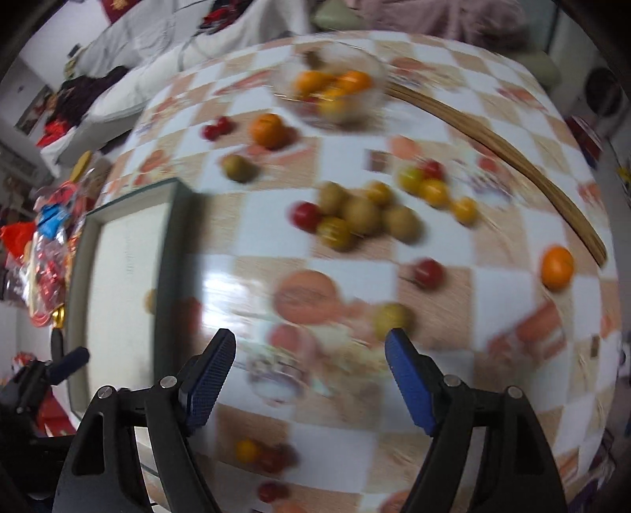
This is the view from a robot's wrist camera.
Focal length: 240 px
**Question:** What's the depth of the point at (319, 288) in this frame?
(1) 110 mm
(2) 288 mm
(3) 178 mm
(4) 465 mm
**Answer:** 3

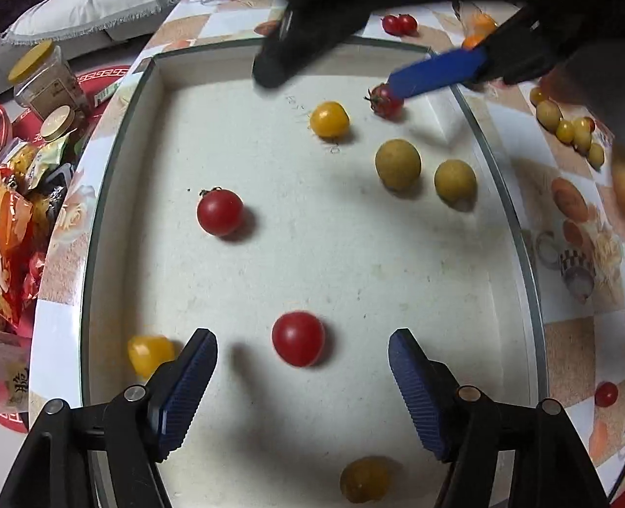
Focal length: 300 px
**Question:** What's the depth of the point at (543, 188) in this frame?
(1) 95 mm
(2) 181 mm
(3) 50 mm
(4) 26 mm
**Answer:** 2

